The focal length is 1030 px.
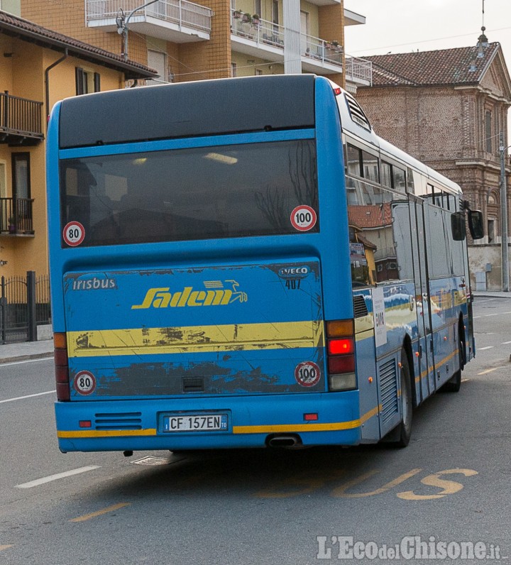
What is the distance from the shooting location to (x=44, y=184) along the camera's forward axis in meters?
35.2

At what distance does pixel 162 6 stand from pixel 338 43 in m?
13.1

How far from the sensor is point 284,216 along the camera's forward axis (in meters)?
7.51

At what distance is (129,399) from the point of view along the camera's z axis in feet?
25.3

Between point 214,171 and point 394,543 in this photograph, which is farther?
point 214,171

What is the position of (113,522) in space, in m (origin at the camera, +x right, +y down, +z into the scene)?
(-0.96, 1.62, 6.94)

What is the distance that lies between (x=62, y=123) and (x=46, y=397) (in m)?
7.55

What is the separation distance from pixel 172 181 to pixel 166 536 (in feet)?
8.79

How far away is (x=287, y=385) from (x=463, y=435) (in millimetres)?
3436

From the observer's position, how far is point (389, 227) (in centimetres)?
936

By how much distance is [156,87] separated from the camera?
26.0 ft

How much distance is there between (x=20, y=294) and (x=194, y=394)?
69.0ft

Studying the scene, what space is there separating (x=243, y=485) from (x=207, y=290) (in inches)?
66.1

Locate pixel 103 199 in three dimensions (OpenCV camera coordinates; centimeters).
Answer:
(-116, -63, 783)

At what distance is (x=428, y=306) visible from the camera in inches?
456

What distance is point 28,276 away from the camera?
92.6 feet

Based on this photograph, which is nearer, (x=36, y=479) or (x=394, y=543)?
(x=394, y=543)

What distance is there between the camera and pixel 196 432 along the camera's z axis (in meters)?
7.58

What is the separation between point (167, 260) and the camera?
304 inches

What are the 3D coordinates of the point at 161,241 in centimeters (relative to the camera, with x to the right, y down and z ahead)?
(-71, -31, 769)
